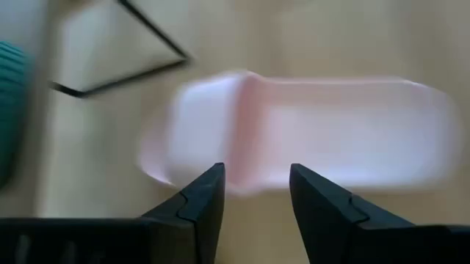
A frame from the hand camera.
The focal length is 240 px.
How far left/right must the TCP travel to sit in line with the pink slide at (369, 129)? Best guess: 3.6 in right.
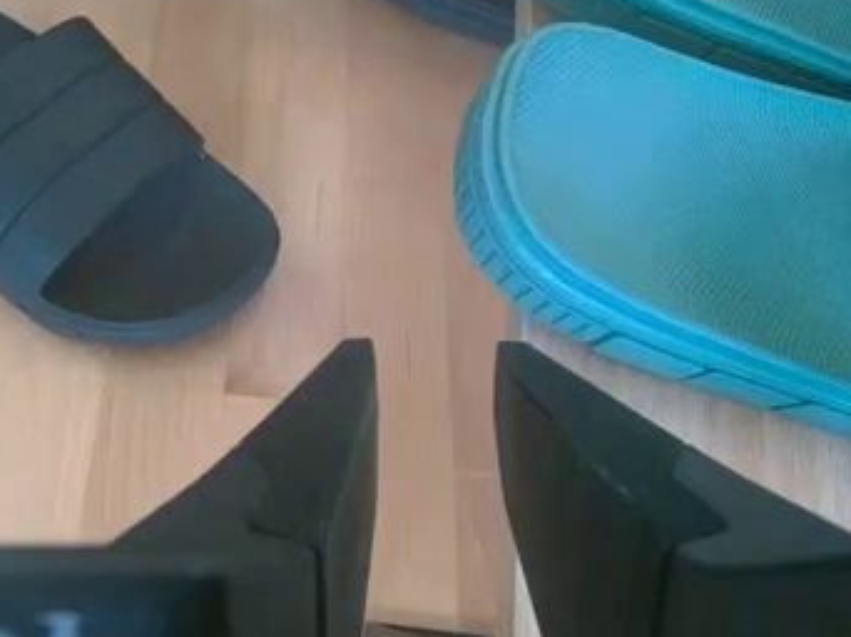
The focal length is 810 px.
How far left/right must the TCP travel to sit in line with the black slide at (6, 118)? Best guess: 5.7 in left.
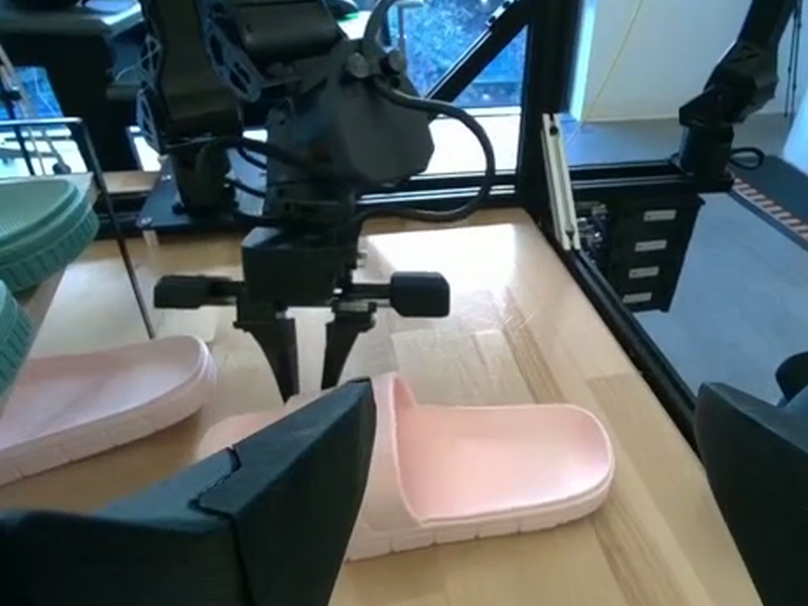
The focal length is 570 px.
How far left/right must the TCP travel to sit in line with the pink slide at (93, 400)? Best guess: 11.0 in left.
